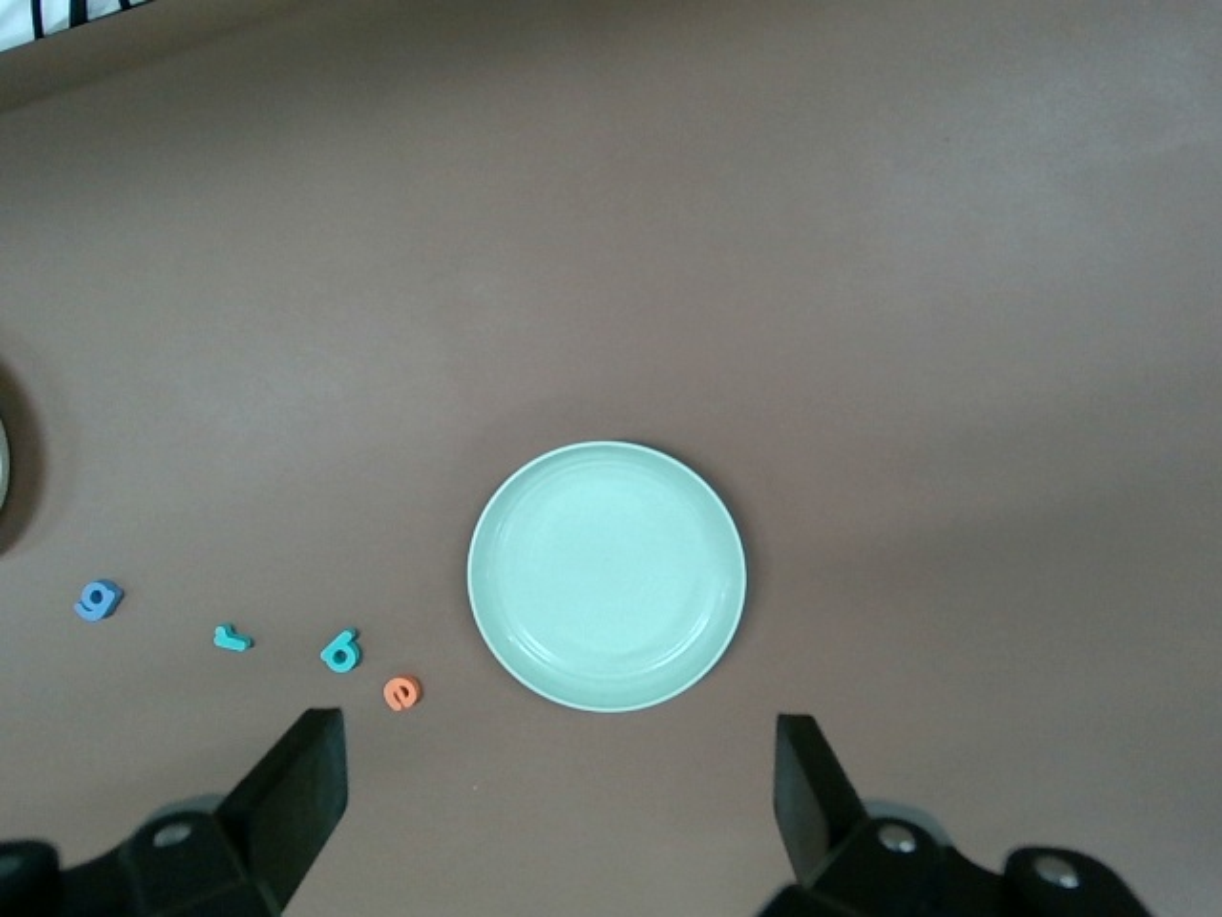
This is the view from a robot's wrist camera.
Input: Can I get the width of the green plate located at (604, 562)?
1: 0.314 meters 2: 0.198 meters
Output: 2: 0.198 meters
